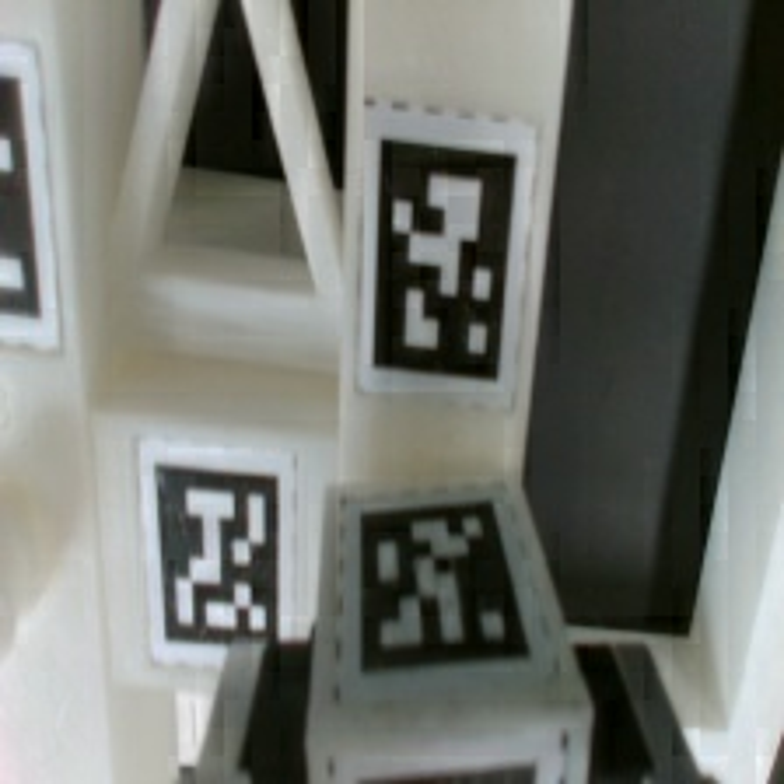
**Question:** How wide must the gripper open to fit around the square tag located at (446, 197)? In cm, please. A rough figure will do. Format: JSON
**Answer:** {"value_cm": 3}

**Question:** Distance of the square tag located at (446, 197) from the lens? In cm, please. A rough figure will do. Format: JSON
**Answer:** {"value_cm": 9}

